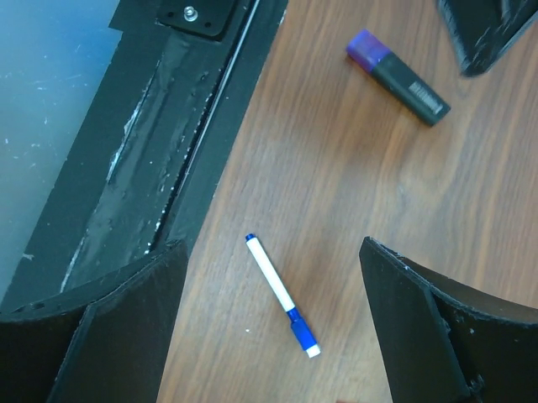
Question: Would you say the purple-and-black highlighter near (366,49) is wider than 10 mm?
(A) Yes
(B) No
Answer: A

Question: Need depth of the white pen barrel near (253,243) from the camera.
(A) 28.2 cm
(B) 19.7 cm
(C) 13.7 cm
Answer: A

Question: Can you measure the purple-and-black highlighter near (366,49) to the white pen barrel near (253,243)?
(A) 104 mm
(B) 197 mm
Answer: B

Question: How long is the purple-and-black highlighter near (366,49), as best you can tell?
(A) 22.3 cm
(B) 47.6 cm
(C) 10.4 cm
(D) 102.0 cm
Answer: C

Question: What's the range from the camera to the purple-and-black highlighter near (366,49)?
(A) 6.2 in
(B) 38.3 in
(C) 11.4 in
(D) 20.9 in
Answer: C

